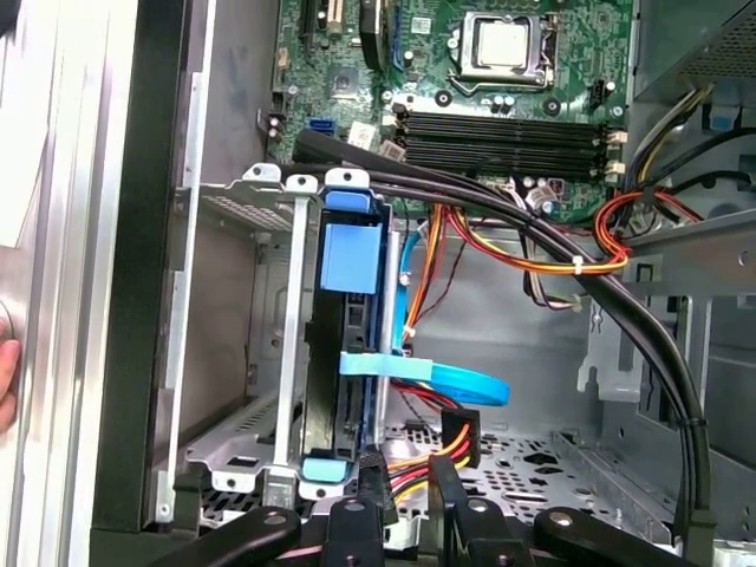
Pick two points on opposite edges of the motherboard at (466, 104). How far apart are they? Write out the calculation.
True size ~ 24.3 cm
Endpoints: (272, 95), (623, 112)
Size in pixels = sqrt((623 - 272)**2 + (112 - 95)**2) = 351 px
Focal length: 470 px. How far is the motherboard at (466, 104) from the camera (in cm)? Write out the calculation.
Distance = focal length * true size / size in pixels = 470 * 24.3 / 351 = 32.5 cm
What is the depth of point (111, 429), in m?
0.170
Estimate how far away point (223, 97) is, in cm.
25.1
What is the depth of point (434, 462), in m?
0.143
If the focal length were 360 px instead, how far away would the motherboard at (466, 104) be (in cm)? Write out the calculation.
Distance = focal length * true size / size in pixels = 360 * 24.3 / 351 = 24.9 cm
